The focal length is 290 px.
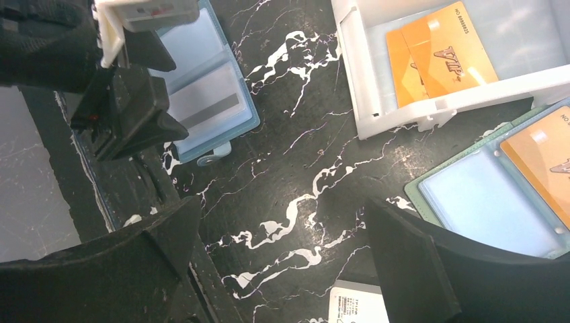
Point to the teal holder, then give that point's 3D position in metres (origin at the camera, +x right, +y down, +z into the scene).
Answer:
[476, 201], at (0.158, 0.031, 0.239)

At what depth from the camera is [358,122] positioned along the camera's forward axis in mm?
246

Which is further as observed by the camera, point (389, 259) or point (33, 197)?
point (33, 197)

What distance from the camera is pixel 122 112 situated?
0.198m

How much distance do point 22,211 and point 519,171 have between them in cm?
58.9

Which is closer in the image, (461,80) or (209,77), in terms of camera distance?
(461,80)

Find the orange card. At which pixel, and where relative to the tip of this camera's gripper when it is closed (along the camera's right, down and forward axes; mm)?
[437,57], offset (137, -114, 108)

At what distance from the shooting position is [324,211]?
282 mm

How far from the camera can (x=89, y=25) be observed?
18.1 cm

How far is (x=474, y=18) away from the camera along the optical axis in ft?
0.830

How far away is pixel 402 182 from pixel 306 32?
0.179 m

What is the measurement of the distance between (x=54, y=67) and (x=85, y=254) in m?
0.156

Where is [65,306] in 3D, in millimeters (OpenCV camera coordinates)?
(-45, 29, 58)

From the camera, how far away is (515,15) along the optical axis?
0.244m

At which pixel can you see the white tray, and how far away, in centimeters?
(355, 73), 24.7 centimeters

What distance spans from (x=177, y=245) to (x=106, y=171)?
0.315 metres

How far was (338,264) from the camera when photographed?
0.275m

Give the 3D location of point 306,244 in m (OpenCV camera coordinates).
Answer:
(0.021, 0.078, 0.285)

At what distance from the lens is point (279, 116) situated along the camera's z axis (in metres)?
0.303
